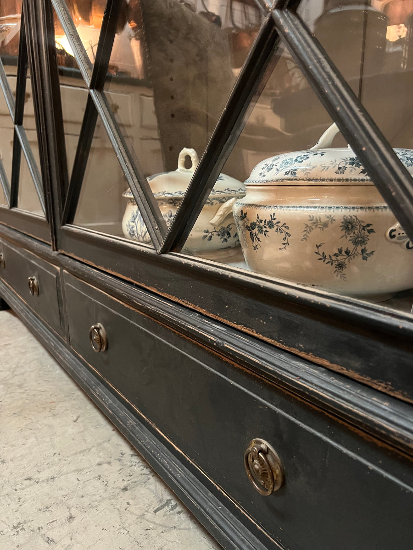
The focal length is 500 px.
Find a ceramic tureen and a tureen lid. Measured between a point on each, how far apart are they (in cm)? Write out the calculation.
Ceramic tureen: pixel (170, 200), depth ≈ 110.1 cm
Tureen lid: pixel (184, 177), depth ≈ 105.1 cm
Difference in the image plane ≈ 5.1 cm
Depth difference = 110.1 - 105.1 = 5.0 cm
Distance = sqrt(difference in the image plane^2 + depth difference^2) = sqrt(5.1^2 + 5.0^2) = 7.1 cm
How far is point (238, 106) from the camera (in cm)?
89.2
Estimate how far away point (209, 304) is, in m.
1.01
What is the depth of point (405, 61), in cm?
81.3
